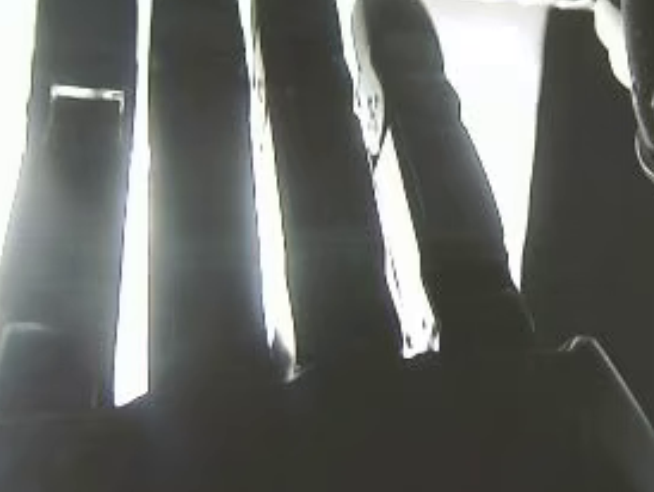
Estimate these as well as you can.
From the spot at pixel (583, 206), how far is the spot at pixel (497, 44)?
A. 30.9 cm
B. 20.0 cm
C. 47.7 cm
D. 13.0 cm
D
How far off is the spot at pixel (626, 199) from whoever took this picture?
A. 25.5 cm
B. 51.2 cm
B
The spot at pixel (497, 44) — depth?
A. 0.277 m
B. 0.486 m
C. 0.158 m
B
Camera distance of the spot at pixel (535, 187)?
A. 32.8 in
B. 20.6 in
B
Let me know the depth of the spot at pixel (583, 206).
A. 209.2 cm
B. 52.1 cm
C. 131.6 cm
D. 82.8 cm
B
